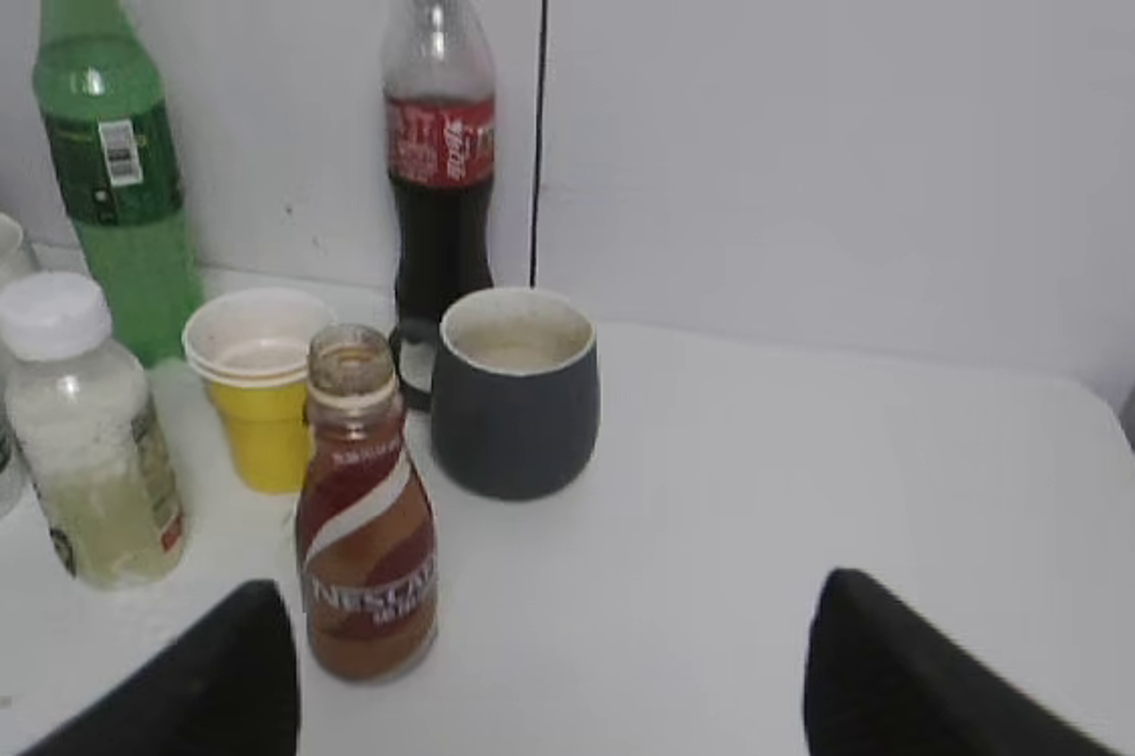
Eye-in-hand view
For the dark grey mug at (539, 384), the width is 84 millimetres.
